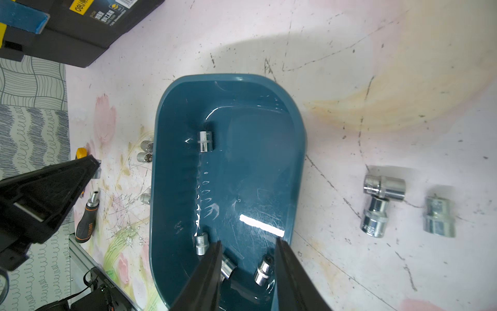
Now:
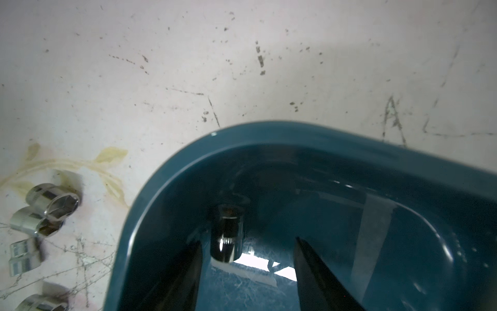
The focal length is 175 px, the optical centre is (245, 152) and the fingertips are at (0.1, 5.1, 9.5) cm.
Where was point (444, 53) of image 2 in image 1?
[285, 27]
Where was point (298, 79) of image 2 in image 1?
[227, 64]
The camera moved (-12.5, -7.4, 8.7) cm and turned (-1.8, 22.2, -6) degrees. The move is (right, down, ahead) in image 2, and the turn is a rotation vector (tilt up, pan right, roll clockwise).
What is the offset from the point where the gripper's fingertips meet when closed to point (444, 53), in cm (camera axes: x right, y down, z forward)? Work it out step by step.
Same point in image 1: (285, 27)
Lens distortion: small
Corrected for the turn = (285, 27) rotated by (1.8, -22.2, 6) degrees = (230, 23)
Disparity in x = 230 - 444 = -214 px
Pixels from centre = 230 - 245 = -15 px
Depth = (focal length * move right - pixels from centre * move ahead) / disparity = (175 * (-12.5) - (-15) * 8.7) / (-214) = (-2187.5 - (-130.5)) / (-214) = -2057 / (-214) = 9.6 cm
Right of the camera ~ 11.0 cm
Down from the camera ~ -5.1 cm
Offset = (right, down, depth) - fingertips = (11.0, -5.1, 9.6) - (0.1, 5.1, 9.5) = (10.9, -10.2, 0.1) cm
Between the fingers? no
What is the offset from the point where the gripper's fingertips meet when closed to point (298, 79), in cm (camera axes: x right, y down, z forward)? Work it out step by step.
Same point in image 1: (227, 64)
Lens distortion: small
Corrected for the turn = (227, 64) rotated by (1.8, -22.2, 6) degrees = (162, 41)
Disparity in x = 162 - 298 = -136 px
Pixels from centre = 162 - 245 = -83 px
Depth = (focal length * move right - pixels from centre * move ahead) / disparity = (175 * (-12.5) - (-83) * 8.7) / (-136) = (-2187.5 - (-722.1)) / (-136) = -1465.4 / (-136) = 10.8 cm
Right of the camera ~ 3.3 cm
Down from the camera ~ -4.2 cm
Offset = (right, down, depth) - fingertips = (3.3, -4.2, 10.8) - (0.1, 5.1, 9.5) = (3.2, -9.3, 1.3) cm
Between the fingers? no
